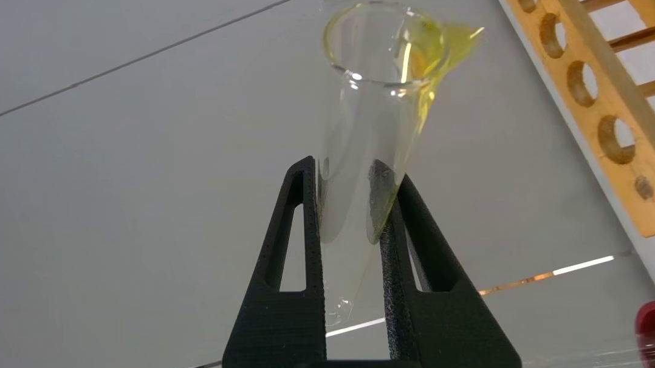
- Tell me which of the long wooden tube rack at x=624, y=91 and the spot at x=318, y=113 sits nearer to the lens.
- Closer: the long wooden tube rack at x=624, y=91
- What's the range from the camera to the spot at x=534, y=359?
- Depth: 0.338 metres.
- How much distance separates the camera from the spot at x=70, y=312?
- It's about 0.433 metres away.
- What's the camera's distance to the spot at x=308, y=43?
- Somewhere near 0.478 metres.
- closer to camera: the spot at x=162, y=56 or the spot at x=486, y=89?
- The spot at x=486, y=89 is the nearer one.
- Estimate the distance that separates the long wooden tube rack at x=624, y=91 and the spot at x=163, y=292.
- About 0.427 metres apart.
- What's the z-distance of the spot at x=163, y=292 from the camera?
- It's 0.422 metres away.
